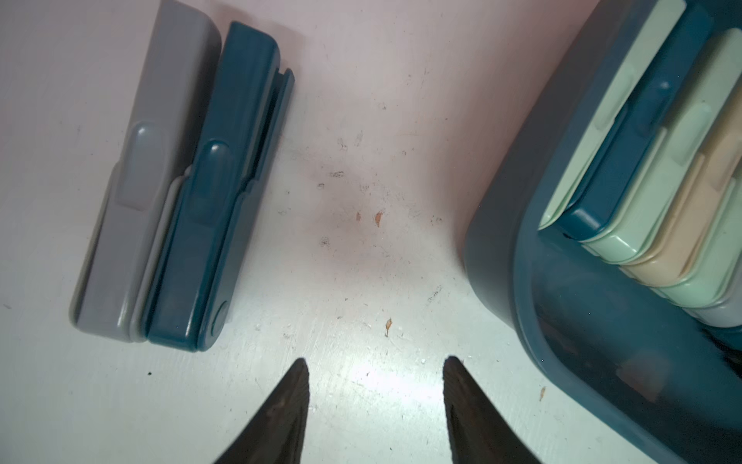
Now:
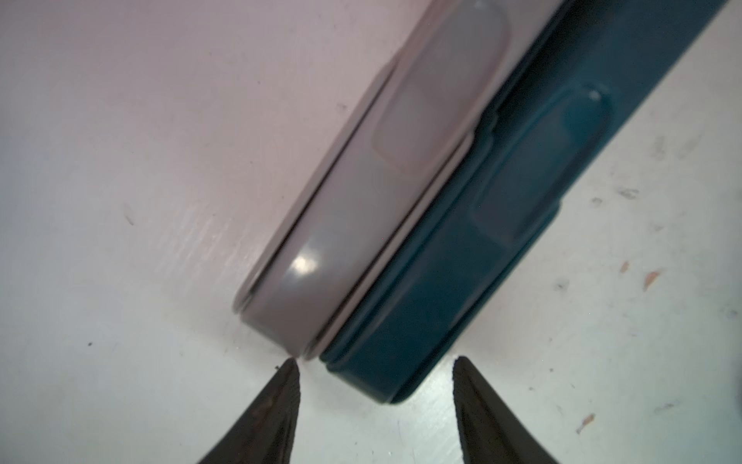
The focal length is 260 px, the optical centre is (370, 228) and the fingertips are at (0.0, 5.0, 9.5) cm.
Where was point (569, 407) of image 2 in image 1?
[372, 320]
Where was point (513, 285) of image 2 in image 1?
[293, 252]
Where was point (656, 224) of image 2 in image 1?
[363, 186]
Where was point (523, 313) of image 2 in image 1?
[308, 268]
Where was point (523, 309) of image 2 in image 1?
[307, 266]
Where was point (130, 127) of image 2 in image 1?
out of view
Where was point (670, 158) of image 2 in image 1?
[351, 148]
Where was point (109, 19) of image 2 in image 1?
out of view
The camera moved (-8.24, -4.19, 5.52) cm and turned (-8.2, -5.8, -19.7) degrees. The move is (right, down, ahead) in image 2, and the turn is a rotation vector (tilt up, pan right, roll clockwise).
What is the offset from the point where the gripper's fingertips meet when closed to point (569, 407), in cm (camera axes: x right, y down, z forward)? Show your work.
Match in image 1: (372, 320)
Lens distortion: small
Corrected for the turn = (372, 320) rotated by (8.2, 5.8, 19.7) degrees = (374, 280)
Shift in x = 374 - 569 = -195 px
Pixels from centre = 374 - 370 = 4 px
Depth = (focal length * move right - pixels from centre * move ahead) / shift = (260 * (-8.24) - 4 * 5.52) / (-195) = (-2142.4 - 22.08) / (-195) = -2164.48 / (-195) = 11.1 cm
Right of the camera ≈ 8.5 cm
Down from the camera ≈ 7.2 cm
From the fingertips = (right, down, depth) - fingertips = (8.5, 7.2, 11.1) - (0.0, 5.0, 9.5) = (8.5, 2.2, 1.6) cm
Between the fingers? no
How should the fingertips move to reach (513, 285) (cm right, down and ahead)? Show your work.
Match in image 1: (293, 252)
Lens distortion: small
Corrected for the turn = (293, 252) rotated by (8.2, 5.8, 19.7) degrees = (323, 193)
Shift in x = 323 - 513 = -190 px
Pixels from centre = 323 - 370 = -47 px
Depth = (focal length * move right - pixels from centre * move ahead) / shift = (260 * (-8.24) - (-47) * 5.52) / (-190) = (-2142.4 - (-259.44)) / (-190) = -1882.96 / (-190) = 9.9 cm
Right of the camera ≈ 5.4 cm
Down from the camera ≈ 2.0 cm
From the fingertips = (right, down, depth) - fingertips = (5.4, 2.0, 9.9) - (0.0, 5.0, 9.5) = (5.4, -3.0, 0.4) cm
Between the fingers? no
